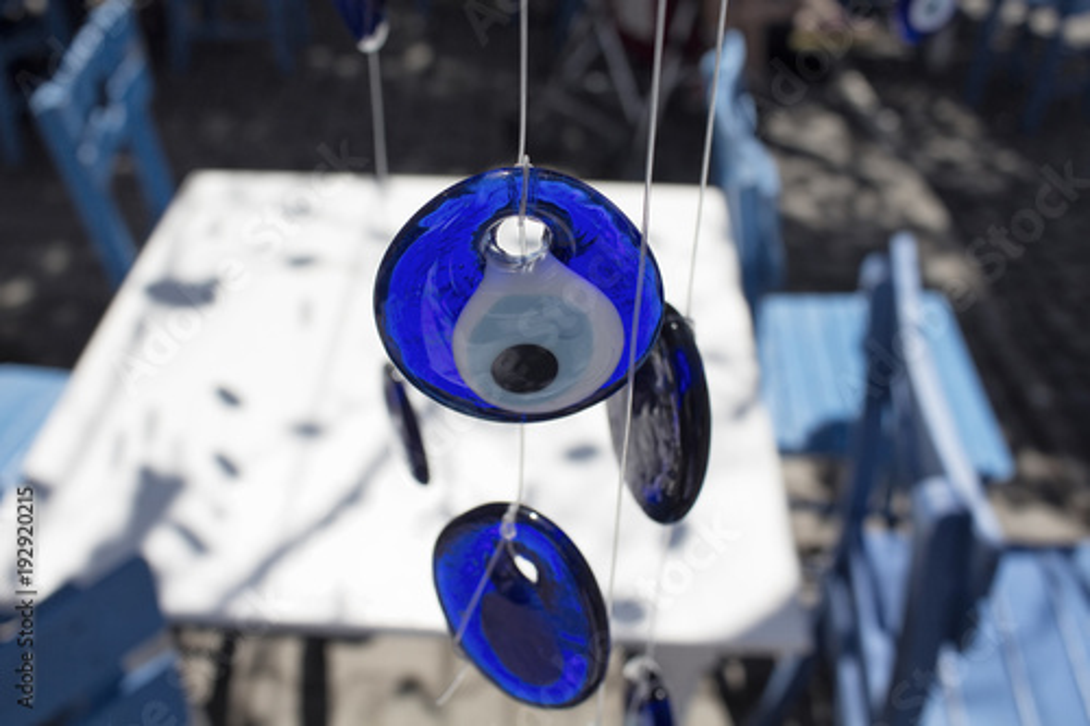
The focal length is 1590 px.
(1) Work out how far the white table is from the camera's viewpoint. Give it in meters. Roughly is fine. Digits only.
Solution: 1.7
(2) From the camera, how far is the blue wooden chair near (818, 319)? Give it in meters. Roughly is fine. Digits only.
Solution: 2.3
(3) Please give distance of the chair backrest near (936, 504) from the blue wooden chair near (818, 319). Give it in meters. Roughly is fine. Digits only.
Solution: 0.9
(4) Real size comparison: the white table versus the chair backrest near (936, 504). Which is bigger?
Solution: white table
(5) Tell me how far into the scene the chair backrest near (936, 504) sits, measured from the camera. Give it in meters. Roughly is fine. Digits only.
Solution: 1.4
